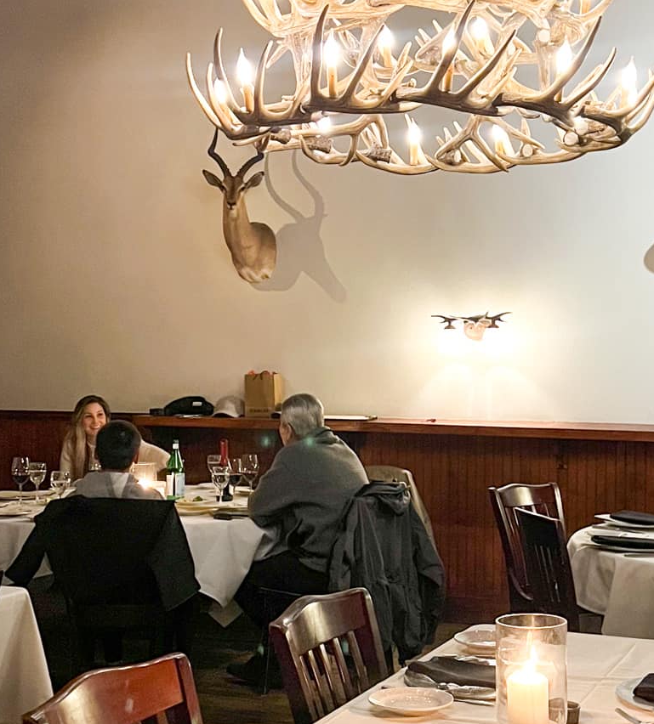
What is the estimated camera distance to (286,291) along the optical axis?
25.6ft

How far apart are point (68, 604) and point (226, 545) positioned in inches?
27.2

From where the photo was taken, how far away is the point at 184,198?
8.07 metres

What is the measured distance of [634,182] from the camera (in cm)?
694

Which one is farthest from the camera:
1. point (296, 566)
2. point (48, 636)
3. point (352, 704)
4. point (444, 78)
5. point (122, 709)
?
point (48, 636)

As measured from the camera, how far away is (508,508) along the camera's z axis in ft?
16.3

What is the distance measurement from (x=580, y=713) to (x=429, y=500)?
4.87 metres

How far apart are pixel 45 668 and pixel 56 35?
5.68m

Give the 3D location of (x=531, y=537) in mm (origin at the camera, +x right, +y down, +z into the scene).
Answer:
(735, 632, 4520)

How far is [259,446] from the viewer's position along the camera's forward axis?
761 centimetres

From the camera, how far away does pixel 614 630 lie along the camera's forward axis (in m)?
4.23

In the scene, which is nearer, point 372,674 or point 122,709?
point 122,709

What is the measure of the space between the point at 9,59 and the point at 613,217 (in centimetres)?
423

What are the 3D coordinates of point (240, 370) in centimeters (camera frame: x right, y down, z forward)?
(-54, 5, 794)

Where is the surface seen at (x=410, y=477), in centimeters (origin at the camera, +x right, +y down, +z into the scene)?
(42, 58, 629)

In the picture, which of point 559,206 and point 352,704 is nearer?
point 352,704

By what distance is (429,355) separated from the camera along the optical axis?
746 cm

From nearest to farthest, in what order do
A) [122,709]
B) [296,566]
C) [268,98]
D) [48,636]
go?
1. [122,709]
2. [296,566]
3. [48,636]
4. [268,98]

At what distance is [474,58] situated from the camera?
4568 millimetres

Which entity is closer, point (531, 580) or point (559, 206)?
point (531, 580)

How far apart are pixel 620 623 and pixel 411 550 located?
1336 mm

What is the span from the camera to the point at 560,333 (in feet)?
23.4

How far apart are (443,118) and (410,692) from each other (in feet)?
17.1
